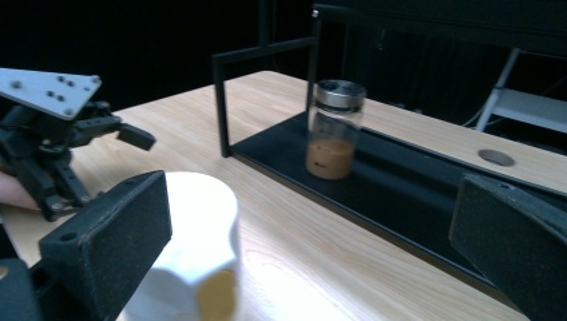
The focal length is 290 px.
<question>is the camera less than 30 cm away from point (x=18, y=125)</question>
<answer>yep</answer>
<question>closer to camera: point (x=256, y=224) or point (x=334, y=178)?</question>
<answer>point (x=256, y=224)</answer>
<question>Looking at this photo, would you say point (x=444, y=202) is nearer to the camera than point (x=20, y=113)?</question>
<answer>nope</answer>
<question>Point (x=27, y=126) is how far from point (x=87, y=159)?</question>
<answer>9.6 cm</answer>
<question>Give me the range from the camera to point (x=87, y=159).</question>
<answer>26.4 cm</answer>
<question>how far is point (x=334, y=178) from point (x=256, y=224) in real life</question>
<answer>8.1 cm</answer>
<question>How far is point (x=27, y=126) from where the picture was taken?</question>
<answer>17.4 cm</answer>
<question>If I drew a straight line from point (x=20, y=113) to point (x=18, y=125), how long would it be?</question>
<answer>0.7 cm</answer>
